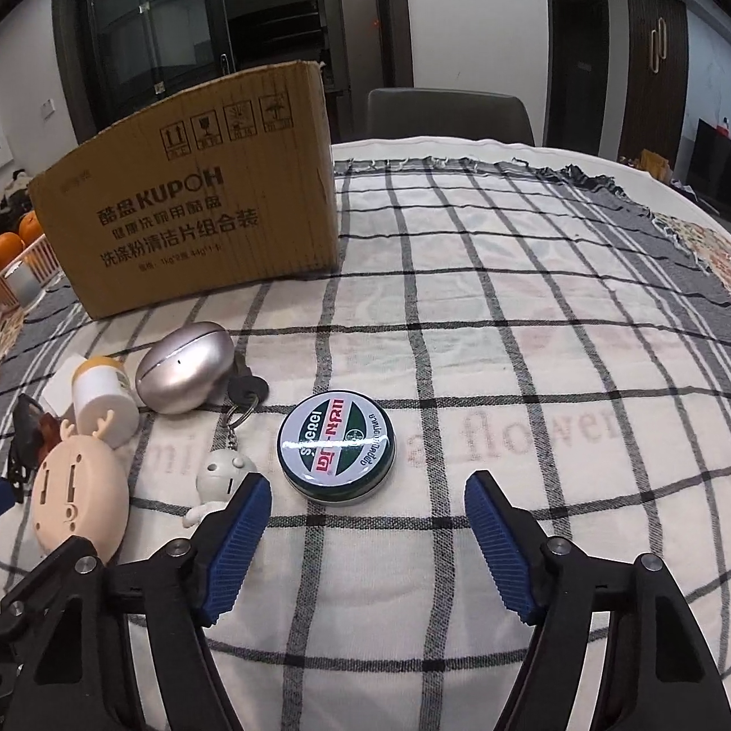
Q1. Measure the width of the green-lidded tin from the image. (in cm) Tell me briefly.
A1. 4.7 cm, roughly.

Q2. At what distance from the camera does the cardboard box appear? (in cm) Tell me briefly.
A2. Roughly 17.3 cm from the viewpoint.

